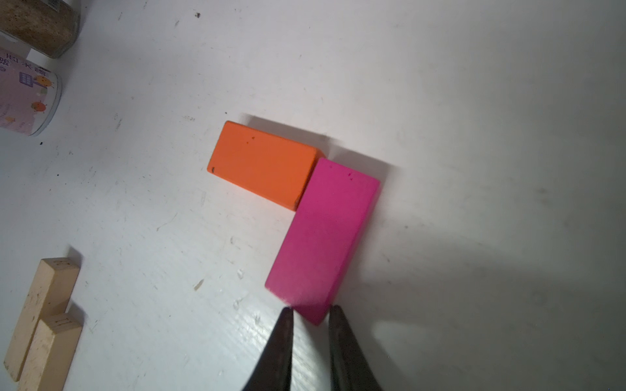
- closer object to fingertips the magenta block at x=321, y=240 vs the orange block at x=262, y=162: magenta block
